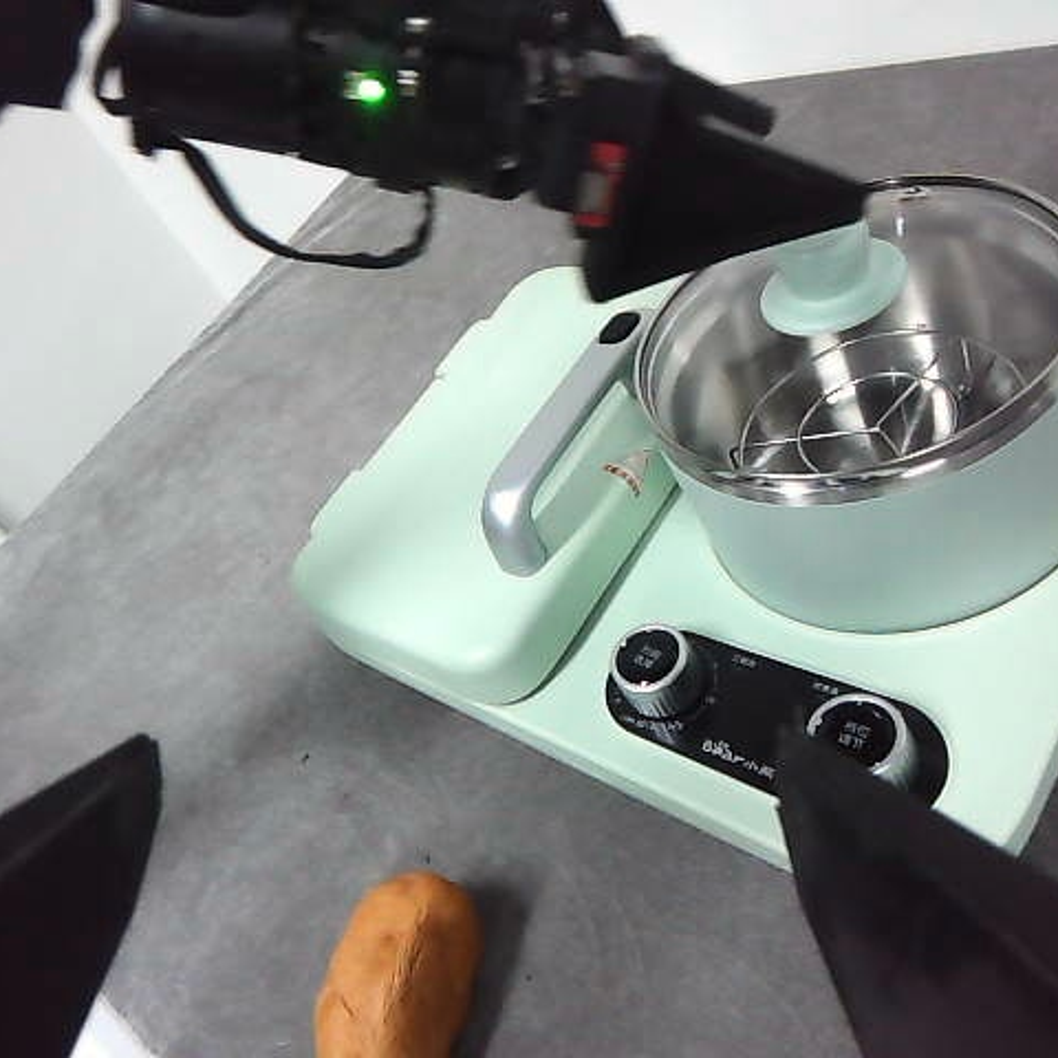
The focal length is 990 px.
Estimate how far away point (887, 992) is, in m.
0.096
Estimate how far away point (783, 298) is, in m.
0.347
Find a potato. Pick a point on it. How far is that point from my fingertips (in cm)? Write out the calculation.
Where the fingertips would meet: pixel (475, 764), depth: about 12.3 cm
Potato: pixel (393, 1001), depth: about 38.8 cm
Ahead = object depth - fingertip depth = 38.8 - 12.3 = 26.5 cm
Right of the fingertips: about -3.0 cm
Down from the fingertips: about 15.5 cm
Total distance = sqrt(ahead^2 + right^2 + down^2) = sqrt(26.5^2 + (-3.0)^2 + 15.5^2) = 30.8 cm
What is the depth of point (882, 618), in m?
0.370
